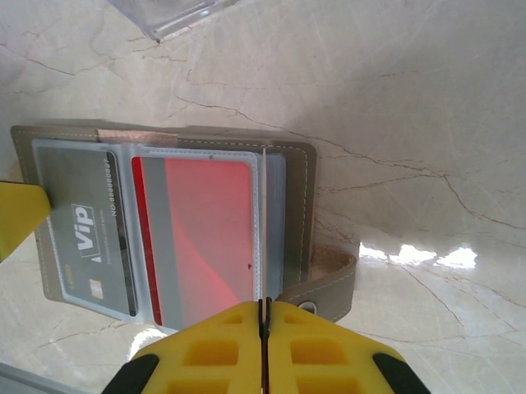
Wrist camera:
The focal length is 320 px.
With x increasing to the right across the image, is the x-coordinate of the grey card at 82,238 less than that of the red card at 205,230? yes
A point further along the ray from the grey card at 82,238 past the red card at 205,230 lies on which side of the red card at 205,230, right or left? right
